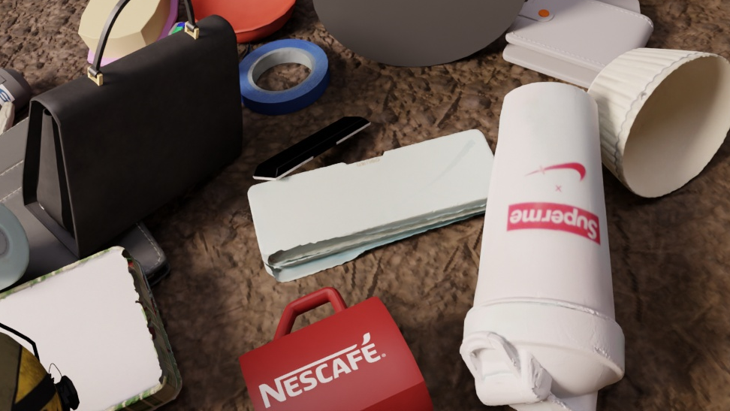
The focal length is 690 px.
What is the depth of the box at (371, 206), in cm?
54.5
